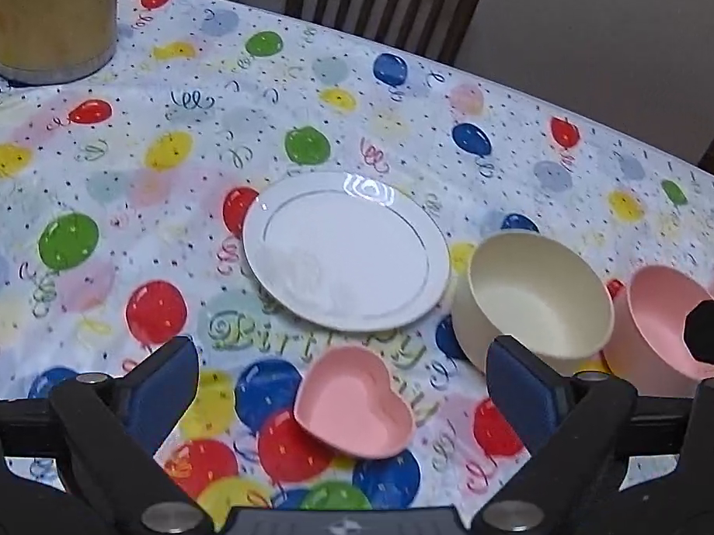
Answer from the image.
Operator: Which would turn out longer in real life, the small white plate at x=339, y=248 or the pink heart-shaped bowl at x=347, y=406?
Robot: The small white plate
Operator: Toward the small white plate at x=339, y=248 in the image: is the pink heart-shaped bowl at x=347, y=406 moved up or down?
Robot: Up
